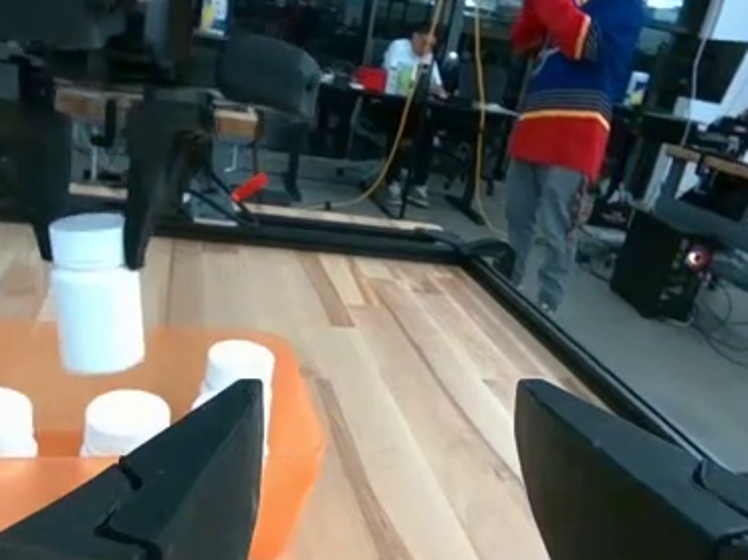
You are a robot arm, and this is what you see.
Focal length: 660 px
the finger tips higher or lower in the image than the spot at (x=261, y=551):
higher
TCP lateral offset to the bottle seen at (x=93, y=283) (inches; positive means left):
5
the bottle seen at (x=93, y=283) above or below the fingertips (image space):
above
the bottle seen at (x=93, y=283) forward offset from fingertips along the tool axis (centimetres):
19
